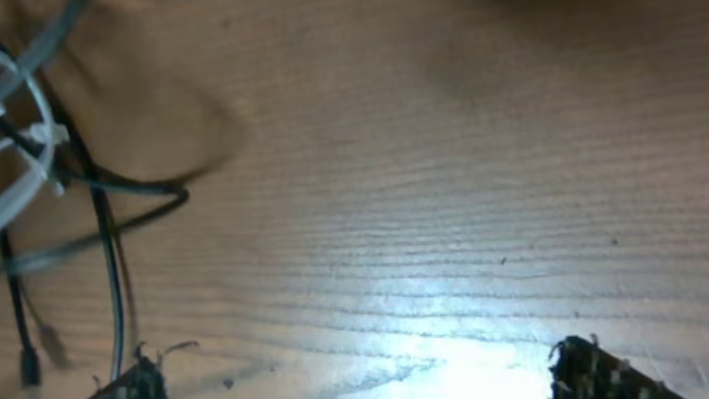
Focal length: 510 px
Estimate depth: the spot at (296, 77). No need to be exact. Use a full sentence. Looking through the camera, the spot at (296, 77) is about 0.22 metres away.
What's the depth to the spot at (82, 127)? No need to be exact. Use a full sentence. The distance from the camera to the spot at (82, 127) is 0.26 metres.
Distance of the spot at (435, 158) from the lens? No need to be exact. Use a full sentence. In this image, the depth of the spot at (435, 158) is roughly 0.21 metres.
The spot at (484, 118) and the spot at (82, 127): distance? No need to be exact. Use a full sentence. The direct distance between the spot at (484, 118) and the spot at (82, 127) works out to 0.20 metres.
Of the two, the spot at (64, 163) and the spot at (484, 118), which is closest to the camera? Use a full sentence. Checking the spot at (64, 163) against the spot at (484, 118), the one with less depth is the spot at (484, 118).
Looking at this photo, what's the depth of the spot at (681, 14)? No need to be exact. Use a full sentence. The spot at (681, 14) appears at a camera distance of 0.18 metres.
